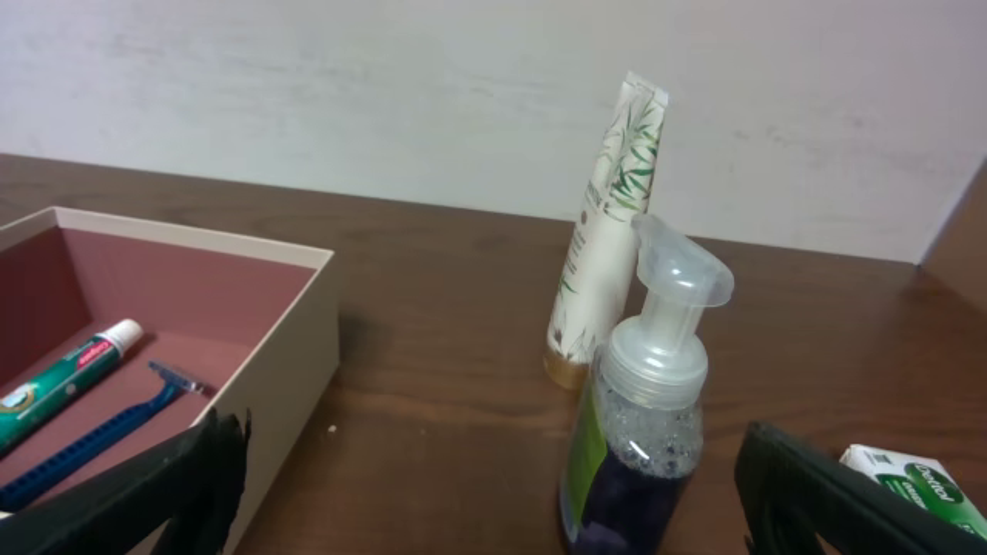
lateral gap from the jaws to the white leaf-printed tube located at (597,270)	Right 0.065 m
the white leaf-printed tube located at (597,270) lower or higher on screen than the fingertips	Higher
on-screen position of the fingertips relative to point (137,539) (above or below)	Above
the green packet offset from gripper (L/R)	Right 0.242 m
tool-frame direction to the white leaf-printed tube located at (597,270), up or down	Down
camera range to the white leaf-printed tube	0.308 m
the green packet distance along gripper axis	0.141 m
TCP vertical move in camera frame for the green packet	Down
